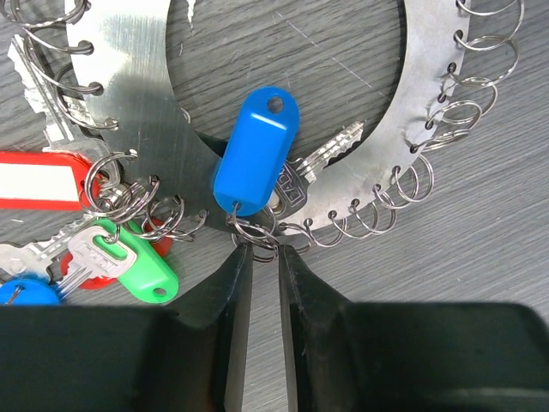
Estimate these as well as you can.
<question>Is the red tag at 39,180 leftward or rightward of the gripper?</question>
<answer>Left</answer>
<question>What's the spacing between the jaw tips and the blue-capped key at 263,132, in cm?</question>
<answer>About 5.5 centimetres</answer>
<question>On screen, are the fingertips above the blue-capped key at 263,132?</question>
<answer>No</answer>
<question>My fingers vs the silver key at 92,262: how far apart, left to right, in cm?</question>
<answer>Left 7.2 centimetres</answer>
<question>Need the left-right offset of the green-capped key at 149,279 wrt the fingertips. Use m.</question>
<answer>Left 0.051 metres</answer>
